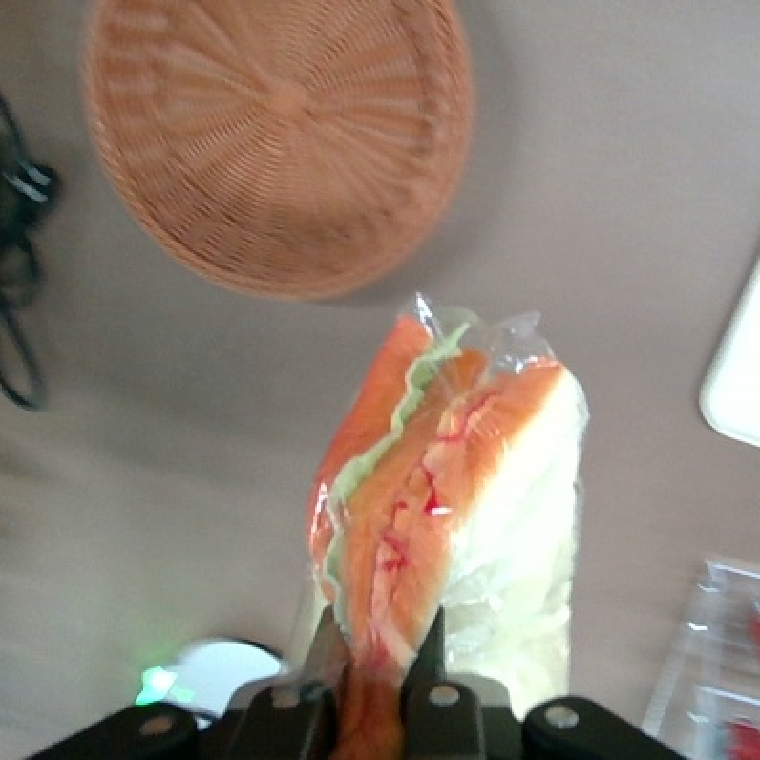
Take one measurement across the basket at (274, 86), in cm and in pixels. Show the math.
Physical size ~ 29.5 cm
Edges: (84, 92), (472, 92)
Apparent size = 472 - 84 = 388 px
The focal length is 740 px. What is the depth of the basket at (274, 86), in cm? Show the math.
Depth = focal length * physical size / apparent size = 740 * 29.5 / 388 = 56.3 cm
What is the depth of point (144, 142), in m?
0.581
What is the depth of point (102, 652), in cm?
76.9
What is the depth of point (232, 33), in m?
0.563
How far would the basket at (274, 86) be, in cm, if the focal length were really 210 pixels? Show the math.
Depth = focal length * physical size / apparent size = 210 * 29.5 / 388 = 16.0 cm
